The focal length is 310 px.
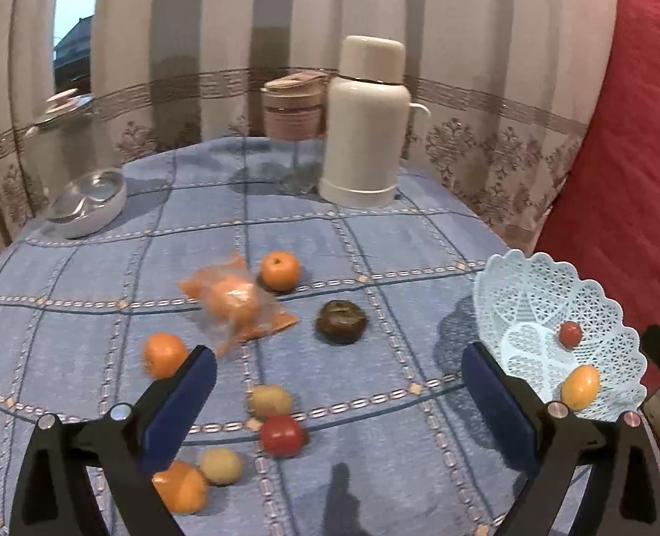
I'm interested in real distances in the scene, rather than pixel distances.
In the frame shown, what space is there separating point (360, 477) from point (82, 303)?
12.39 inches

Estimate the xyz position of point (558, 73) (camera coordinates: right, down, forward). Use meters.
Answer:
(0.655, -0.555, 0.559)

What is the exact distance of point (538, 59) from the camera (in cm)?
52.8

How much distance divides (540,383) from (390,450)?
157 millimetres

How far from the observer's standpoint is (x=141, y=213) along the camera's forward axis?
1.283 ft

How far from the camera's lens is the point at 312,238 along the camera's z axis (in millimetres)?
364

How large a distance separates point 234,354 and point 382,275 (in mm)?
173

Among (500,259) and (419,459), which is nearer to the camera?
(419,459)

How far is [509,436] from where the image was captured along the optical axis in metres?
0.067

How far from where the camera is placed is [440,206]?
0.464 m

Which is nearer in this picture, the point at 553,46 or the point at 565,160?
the point at 553,46

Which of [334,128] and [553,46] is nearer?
[334,128]

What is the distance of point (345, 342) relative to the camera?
0.255 metres

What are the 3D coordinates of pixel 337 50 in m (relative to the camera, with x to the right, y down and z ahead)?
(0.011, -0.399, 0.462)

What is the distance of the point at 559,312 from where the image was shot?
0.911 ft

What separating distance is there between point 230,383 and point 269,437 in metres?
0.065

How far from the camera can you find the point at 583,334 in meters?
0.252
